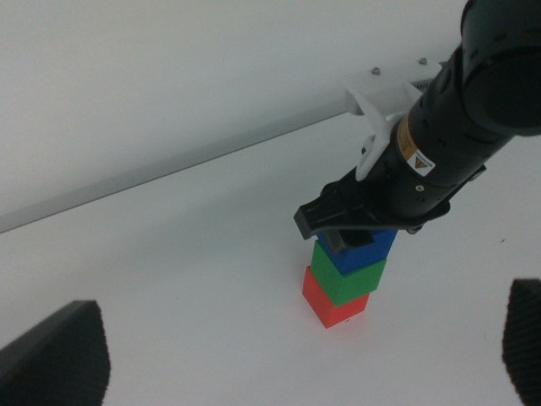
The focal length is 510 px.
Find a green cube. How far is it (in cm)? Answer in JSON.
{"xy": [346, 287], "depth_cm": 47.5}
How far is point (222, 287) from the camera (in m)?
0.56
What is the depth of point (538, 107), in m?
0.23
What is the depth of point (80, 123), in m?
0.61
